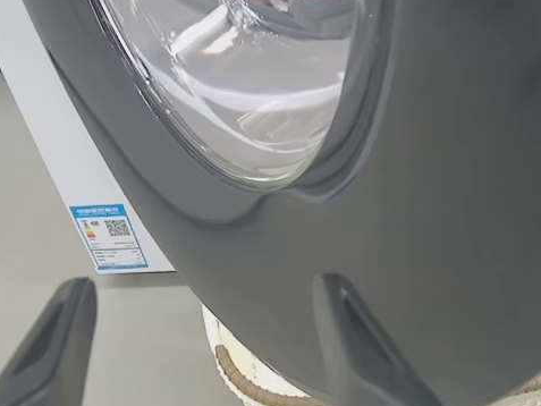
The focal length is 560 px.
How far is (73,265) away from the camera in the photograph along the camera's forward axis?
26.70 inches

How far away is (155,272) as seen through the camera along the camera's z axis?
66.4 cm

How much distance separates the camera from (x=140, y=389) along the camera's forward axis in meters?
0.54

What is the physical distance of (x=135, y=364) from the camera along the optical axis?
557 mm

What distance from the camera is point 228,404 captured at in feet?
1.71

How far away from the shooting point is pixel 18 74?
48.0 cm

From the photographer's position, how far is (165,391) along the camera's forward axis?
53.3cm
